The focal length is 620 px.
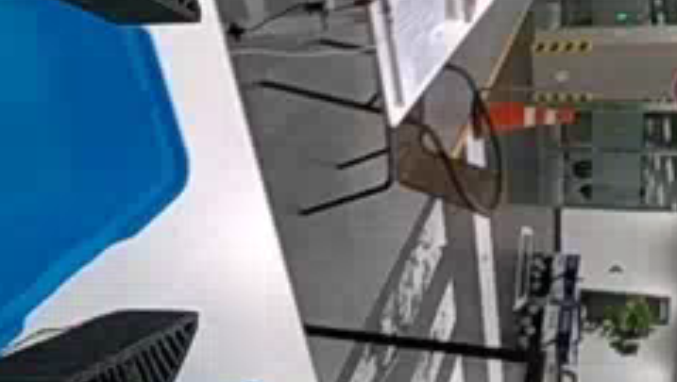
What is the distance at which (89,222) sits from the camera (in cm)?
41.7

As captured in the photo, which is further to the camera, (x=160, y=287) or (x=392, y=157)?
(x=392, y=157)

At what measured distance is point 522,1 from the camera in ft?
24.85

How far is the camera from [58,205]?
0.43 metres

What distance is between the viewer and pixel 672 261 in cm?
923.9

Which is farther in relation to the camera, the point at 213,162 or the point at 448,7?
the point at 448,7

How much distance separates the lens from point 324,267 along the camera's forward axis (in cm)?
261.5

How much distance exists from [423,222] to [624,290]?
673.3cm

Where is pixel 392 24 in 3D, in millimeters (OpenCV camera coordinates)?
(108, -331, 1197)

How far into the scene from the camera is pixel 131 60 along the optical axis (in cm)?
42.9

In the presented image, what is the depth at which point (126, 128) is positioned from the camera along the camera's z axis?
1.491ft

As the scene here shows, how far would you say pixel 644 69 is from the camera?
7329 mm

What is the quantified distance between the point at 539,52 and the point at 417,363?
5329 millimetres

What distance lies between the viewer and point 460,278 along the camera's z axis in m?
4.86

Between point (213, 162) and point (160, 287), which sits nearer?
point (160, 287)

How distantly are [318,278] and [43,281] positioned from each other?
2.23 meters

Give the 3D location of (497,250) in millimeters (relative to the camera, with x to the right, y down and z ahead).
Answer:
(1667, 623, 6309)

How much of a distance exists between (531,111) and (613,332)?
5.59 metres

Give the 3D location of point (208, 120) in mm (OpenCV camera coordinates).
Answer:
(-125, -70, 615)

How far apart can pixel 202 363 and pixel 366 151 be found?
2.41m

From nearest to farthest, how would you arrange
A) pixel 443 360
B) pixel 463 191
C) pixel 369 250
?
pixel 463 191
pixel 369 250
pixel 443 360

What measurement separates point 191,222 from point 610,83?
8.01 m

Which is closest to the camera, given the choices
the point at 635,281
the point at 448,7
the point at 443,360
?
the point at 448,7
